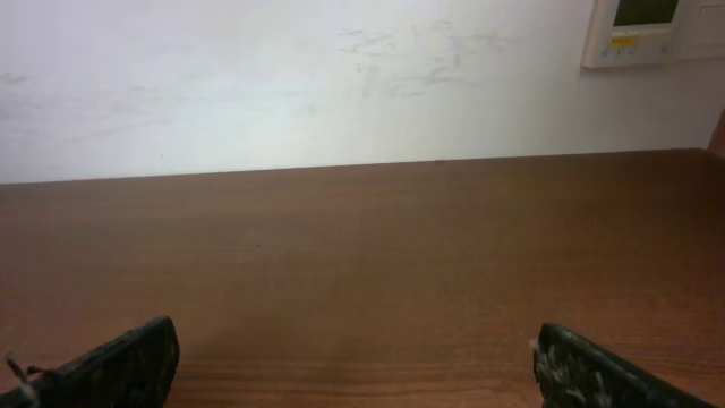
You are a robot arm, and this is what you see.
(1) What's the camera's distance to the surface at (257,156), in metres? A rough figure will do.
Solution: 0.63 metres
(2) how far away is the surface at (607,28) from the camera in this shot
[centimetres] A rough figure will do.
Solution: 52 centimetres
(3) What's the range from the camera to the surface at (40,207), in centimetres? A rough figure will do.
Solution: 56 centimetres
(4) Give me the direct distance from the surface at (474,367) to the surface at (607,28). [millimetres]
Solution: 516 millimetres
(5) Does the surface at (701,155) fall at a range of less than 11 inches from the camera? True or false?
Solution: False
